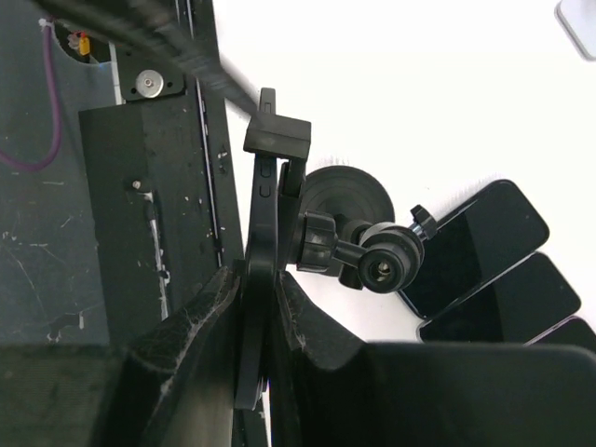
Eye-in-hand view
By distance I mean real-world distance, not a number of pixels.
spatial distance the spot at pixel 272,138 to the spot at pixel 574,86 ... 401 mm
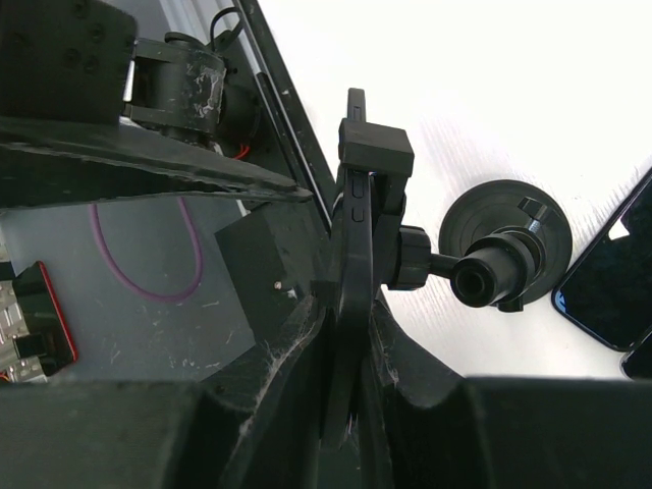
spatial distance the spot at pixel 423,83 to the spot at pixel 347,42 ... 93 mm
